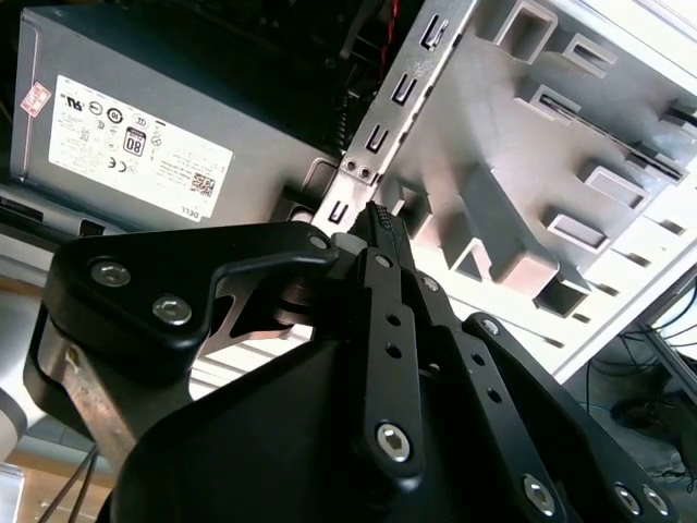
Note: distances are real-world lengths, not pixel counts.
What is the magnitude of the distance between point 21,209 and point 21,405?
30.5 cm

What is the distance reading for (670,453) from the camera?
1.878 m

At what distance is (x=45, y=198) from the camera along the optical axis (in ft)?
0.671

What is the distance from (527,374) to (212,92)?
165 mm

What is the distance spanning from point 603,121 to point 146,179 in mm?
328

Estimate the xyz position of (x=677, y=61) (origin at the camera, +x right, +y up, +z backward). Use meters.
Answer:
(0.242, 0.143, -0.312)

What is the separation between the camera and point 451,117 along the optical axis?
0.334 m

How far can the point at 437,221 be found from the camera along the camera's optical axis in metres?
0.382

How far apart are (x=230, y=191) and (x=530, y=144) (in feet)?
0.822

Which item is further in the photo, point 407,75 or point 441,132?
point 441,132

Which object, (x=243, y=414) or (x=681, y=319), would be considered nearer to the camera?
(x=243, y=414)

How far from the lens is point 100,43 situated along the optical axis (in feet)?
0.569

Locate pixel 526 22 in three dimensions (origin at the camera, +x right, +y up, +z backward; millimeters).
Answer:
(118, 155, -282)

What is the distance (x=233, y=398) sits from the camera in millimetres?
70

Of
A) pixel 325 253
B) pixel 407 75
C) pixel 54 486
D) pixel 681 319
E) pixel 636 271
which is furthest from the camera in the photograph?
pixel 681 319

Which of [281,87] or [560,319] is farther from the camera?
[560,319]

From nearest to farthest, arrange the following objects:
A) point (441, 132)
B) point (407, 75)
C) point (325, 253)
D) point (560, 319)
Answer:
point (325, 253) < point (407, 75) < point (441, 132) < point (560, 319)

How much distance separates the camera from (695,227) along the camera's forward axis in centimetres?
38.6

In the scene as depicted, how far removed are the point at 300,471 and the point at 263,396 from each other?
1.4cm

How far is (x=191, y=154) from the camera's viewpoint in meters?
0.196

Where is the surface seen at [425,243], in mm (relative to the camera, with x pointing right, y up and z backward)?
(71, 13, -395)

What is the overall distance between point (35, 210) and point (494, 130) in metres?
0.306

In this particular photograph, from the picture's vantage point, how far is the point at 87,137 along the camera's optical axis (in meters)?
0.193
